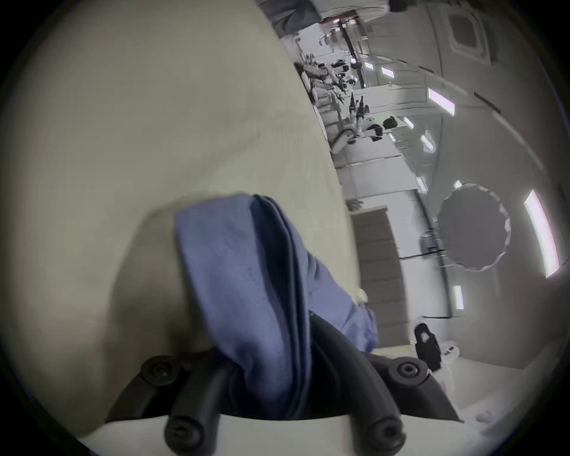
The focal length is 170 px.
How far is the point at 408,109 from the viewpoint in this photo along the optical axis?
3.770 meters

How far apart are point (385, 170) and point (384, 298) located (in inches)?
110.94

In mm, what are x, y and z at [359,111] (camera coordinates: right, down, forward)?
(1004, -1592, 1796)

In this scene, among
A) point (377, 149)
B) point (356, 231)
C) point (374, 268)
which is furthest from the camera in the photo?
point (377, 149)

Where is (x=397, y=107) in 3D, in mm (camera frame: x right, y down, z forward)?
(3806, -4092, 3891)

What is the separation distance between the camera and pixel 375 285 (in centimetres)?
105.2

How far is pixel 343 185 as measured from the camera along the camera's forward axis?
123.44 inches

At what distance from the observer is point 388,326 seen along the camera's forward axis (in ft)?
2.813

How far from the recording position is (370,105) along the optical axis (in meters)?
4.105

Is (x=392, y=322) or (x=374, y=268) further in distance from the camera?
(x=374, y=268)

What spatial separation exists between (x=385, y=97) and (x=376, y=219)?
5467mm

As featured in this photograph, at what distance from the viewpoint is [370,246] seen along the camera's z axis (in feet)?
4.020

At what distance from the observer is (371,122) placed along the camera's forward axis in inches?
79.90

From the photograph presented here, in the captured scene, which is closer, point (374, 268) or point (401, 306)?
point (401, 306)

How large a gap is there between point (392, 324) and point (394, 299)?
0.177 meters

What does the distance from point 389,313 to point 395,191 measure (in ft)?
7.778

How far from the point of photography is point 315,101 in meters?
3.657

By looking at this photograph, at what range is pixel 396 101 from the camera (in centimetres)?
371.7

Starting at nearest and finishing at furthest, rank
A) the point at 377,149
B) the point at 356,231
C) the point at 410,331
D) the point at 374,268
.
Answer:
the point at 410,331 < the point at 374,268 < the point at 356,231 < the point at 377,149

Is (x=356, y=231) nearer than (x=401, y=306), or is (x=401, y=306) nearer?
(x=401, y=306)

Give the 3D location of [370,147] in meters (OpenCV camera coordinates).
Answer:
(1.994, -1.879, 3.319)

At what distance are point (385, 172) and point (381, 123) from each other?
1.094m

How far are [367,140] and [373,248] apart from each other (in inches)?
139.14
